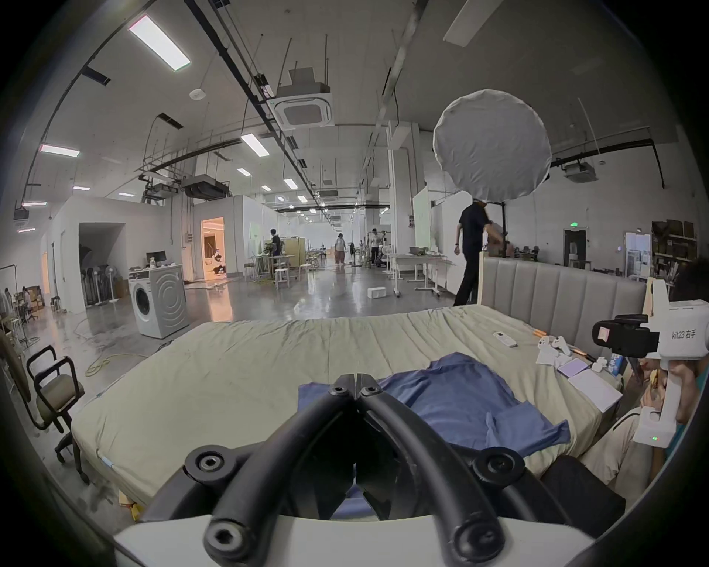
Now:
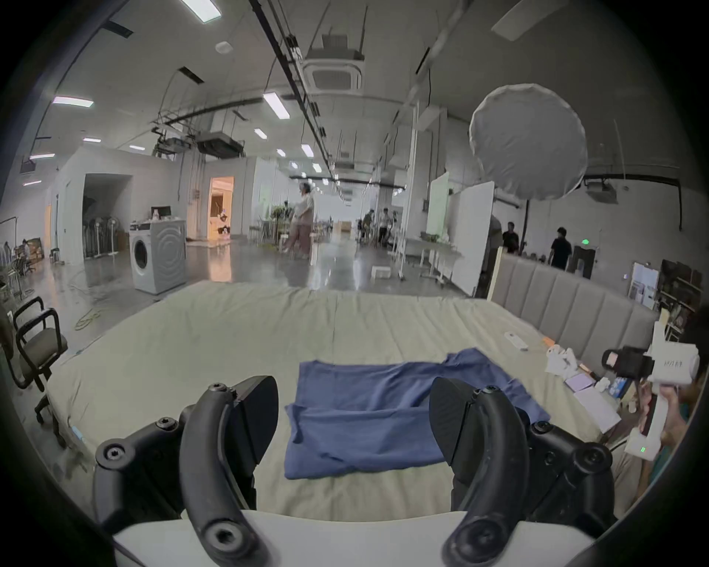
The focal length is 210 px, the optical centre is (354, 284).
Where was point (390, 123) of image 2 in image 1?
[366, 145]
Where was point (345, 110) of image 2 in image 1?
[321, 138]
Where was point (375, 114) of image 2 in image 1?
[350, 138]
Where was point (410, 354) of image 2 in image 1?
[398, 367]
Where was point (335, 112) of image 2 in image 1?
[312, 143]
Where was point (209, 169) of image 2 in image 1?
[198, 212]
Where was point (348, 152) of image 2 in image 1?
[330, 179]
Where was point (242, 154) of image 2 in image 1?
[228, 194]
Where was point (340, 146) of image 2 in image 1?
[322, 175]
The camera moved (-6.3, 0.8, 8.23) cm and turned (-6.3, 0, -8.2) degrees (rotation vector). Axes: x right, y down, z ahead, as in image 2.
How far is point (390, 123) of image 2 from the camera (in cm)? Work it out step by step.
Same point in image 1: (366, 145)
Lens distortion: too large to triangulate
Depth by eye ≈ 624.8 cm
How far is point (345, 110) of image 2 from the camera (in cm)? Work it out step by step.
Same point in image 1: (321, 138)
Lens distortion: too large to triangulate
Depth by eye ≈ 583.5 cm
